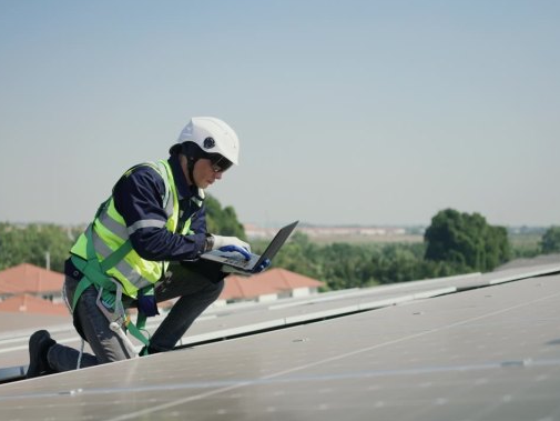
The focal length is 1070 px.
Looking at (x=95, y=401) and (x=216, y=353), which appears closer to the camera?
(x=95, y=401)

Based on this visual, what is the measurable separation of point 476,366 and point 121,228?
121 inches

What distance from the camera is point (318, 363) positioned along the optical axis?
11.8 feet

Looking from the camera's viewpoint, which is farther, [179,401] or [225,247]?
[225,247]

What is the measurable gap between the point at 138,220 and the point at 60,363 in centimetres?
98

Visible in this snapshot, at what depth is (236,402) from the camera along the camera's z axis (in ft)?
9.04

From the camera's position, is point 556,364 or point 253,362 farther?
point 253,362

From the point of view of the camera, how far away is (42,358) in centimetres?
586

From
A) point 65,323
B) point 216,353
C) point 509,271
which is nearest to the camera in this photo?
point 216,353

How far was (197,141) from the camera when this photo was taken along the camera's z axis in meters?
5.75

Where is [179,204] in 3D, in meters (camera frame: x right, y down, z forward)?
(-0.56, -0.03, 5.87)

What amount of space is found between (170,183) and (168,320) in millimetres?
931

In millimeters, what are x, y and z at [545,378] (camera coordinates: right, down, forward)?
(616, 389, 2488)

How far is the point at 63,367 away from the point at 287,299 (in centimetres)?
779

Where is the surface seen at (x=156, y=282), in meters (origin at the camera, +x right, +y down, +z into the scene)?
(-0.70, 0.41, 6.06)

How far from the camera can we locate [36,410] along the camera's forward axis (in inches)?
121

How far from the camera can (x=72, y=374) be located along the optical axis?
4.17m

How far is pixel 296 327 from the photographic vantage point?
21.1 feet

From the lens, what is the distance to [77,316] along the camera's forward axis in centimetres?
580

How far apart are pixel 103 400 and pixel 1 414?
298mm

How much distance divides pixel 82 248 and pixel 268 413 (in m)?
3.40

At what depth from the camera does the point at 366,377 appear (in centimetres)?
298

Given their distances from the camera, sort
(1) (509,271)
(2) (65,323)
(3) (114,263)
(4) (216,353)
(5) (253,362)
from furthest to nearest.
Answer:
(1) (509,271) > (2) (65,323) > (3) (114,263) > (4) (216,353) > (5) (253,362)
